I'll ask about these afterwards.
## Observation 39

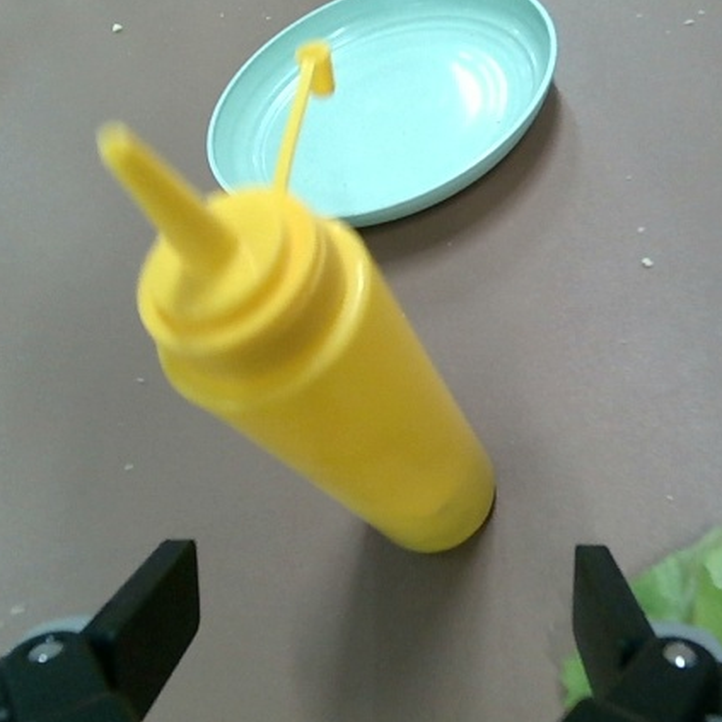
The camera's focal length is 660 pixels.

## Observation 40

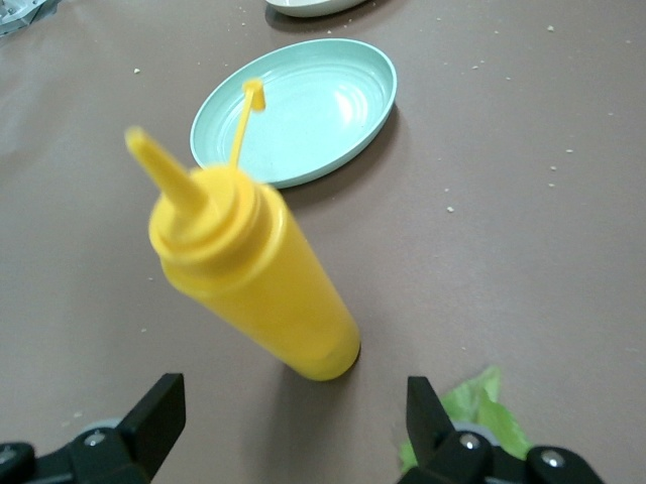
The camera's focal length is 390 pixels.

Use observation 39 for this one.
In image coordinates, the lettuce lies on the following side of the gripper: right.
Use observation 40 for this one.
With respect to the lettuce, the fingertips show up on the left side of the frame.
